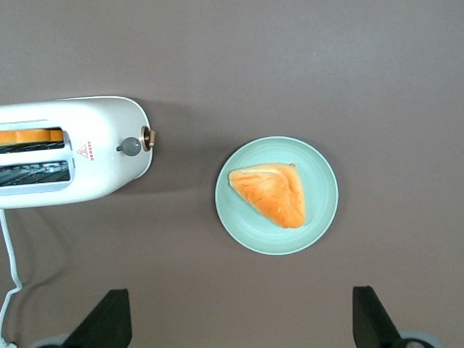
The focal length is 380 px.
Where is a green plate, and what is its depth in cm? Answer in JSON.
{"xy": [323, 203], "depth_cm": 63.1}
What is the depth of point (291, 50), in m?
0.600
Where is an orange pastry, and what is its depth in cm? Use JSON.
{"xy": [269, 193], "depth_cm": 59.3}
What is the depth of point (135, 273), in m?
0.659
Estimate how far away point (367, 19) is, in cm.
59.3
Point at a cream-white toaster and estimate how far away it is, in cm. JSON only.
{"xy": [98, 175], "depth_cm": 46.7}
